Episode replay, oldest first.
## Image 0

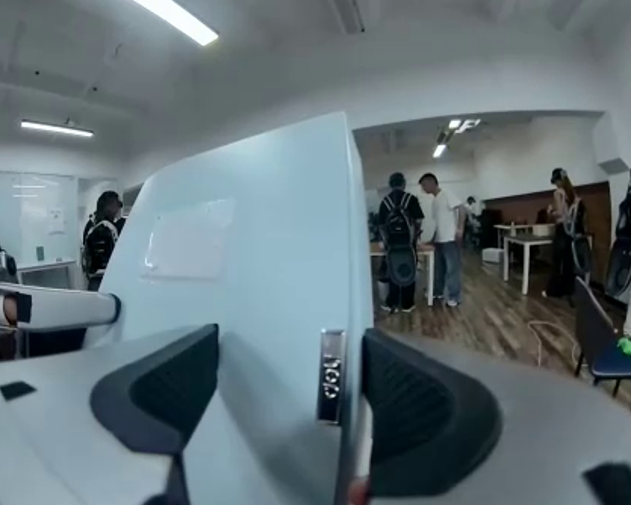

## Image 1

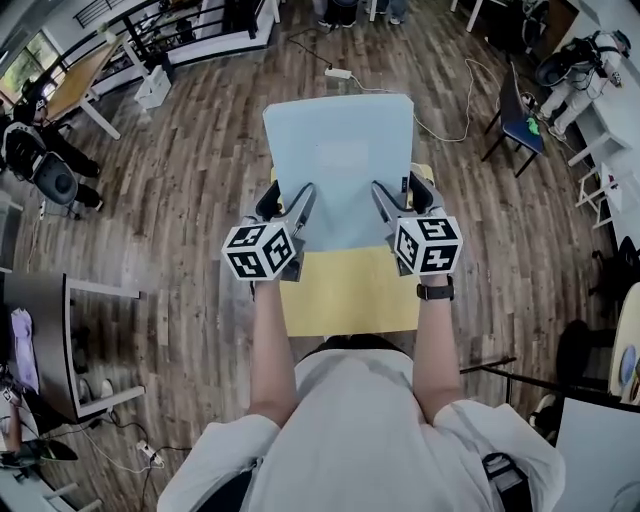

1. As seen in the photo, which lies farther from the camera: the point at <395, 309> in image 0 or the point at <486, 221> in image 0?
The point at <486, 221> in image 0
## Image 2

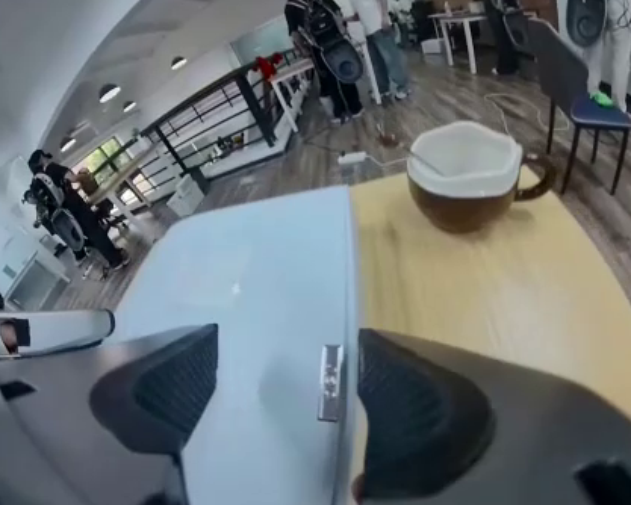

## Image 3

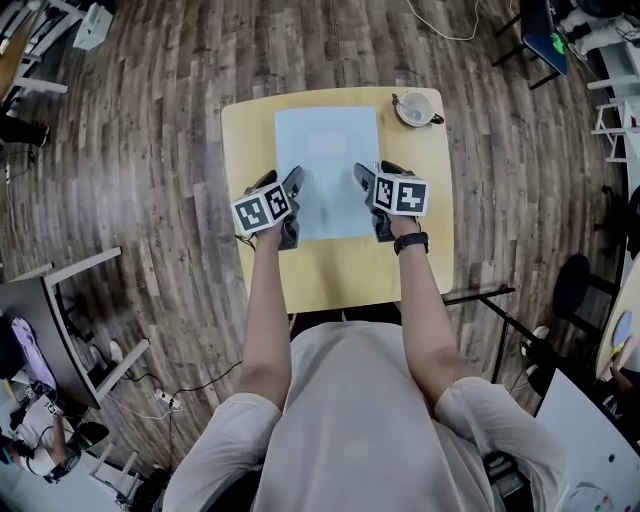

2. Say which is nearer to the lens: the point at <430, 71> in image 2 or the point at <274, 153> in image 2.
The point at <274, 153> in image 2
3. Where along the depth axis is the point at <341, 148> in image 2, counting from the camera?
About 1.98 m
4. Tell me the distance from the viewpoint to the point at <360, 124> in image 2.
About 2.20 m
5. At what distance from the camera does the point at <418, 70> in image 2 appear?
About 3.01 m
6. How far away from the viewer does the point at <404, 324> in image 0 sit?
About 2.52 m
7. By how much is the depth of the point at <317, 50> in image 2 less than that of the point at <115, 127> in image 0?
1.68 m
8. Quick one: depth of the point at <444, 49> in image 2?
About 3.35 m
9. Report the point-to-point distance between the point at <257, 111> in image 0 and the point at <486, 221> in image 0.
About 6.59 m
